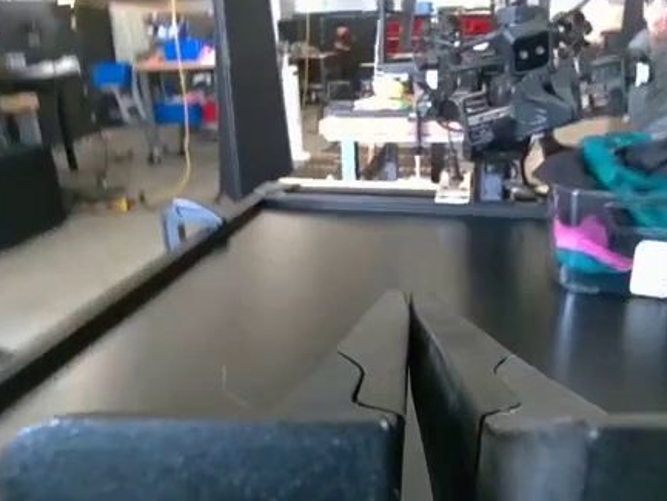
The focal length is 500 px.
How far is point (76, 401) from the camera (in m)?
0.376
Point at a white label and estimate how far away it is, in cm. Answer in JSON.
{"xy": [658, 253], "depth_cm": 48.0}
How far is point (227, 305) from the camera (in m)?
0.512
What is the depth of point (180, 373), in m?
0.405
